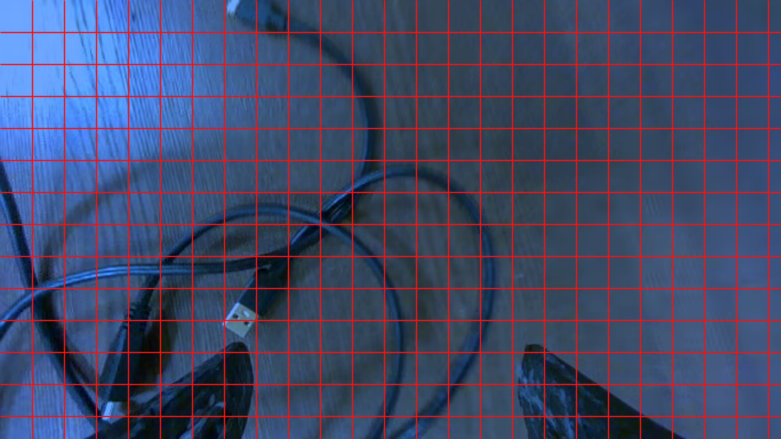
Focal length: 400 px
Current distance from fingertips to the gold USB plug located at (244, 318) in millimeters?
114
